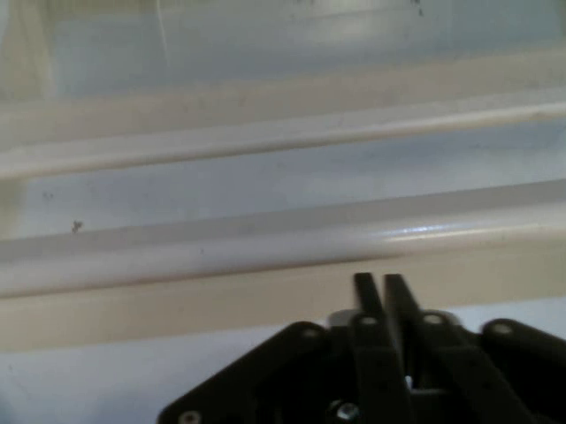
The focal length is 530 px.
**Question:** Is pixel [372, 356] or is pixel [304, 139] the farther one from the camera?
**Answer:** pixel [304, 139]

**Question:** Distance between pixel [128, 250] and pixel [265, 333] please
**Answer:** around 13.1 cm

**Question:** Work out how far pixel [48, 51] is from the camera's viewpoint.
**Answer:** around 37.7 cm

